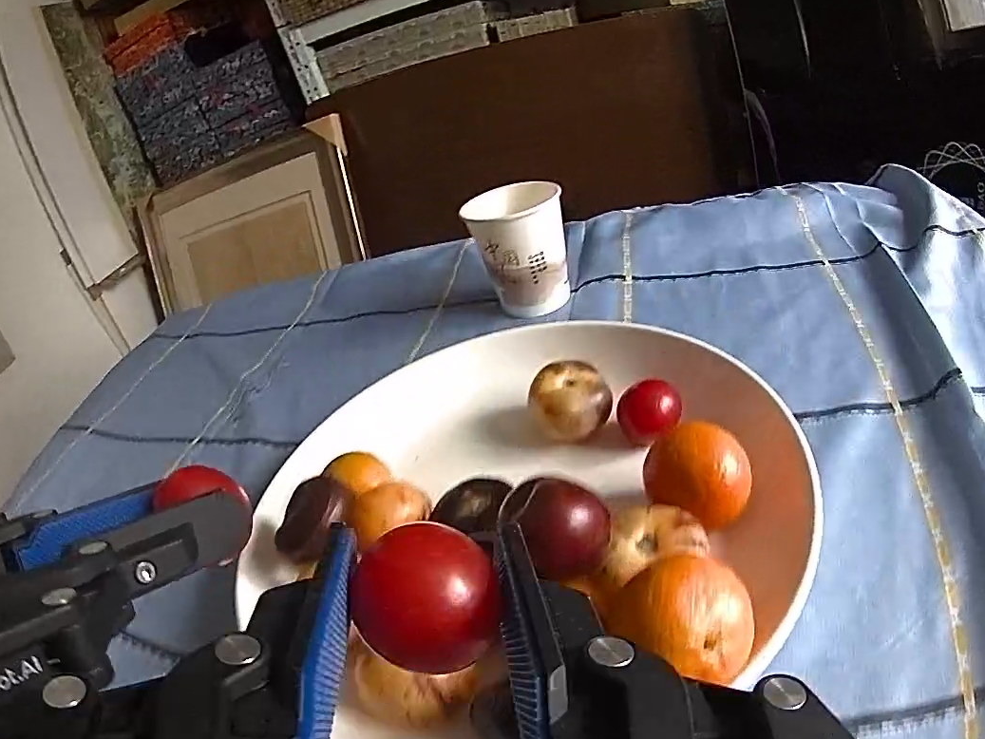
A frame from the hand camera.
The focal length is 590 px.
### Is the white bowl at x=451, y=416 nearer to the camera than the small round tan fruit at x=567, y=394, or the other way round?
The small round tan fruit, I think.

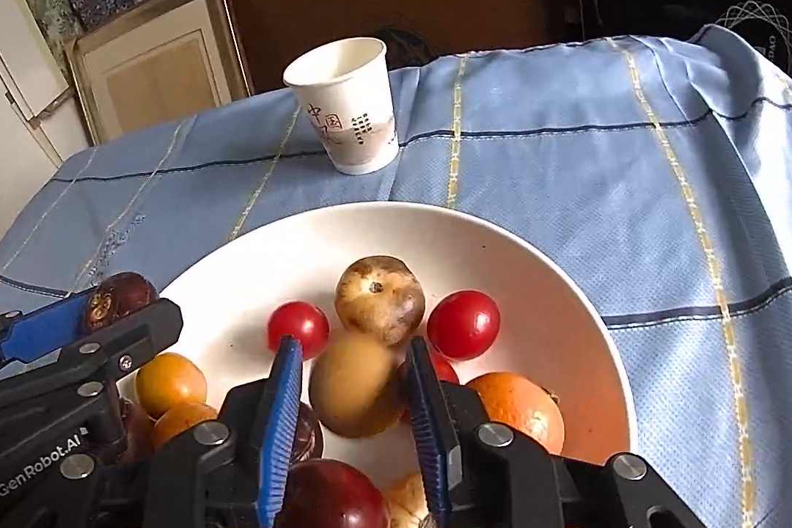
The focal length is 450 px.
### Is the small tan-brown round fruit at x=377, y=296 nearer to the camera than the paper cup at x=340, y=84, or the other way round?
The small tan-brown round fruit, I think.

